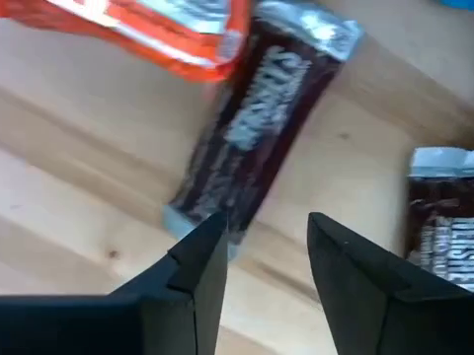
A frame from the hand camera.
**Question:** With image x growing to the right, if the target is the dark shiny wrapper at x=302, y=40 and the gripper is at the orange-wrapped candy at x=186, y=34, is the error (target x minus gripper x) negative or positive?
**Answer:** positive

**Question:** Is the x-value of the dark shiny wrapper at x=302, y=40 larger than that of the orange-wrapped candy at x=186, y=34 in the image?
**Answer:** yes

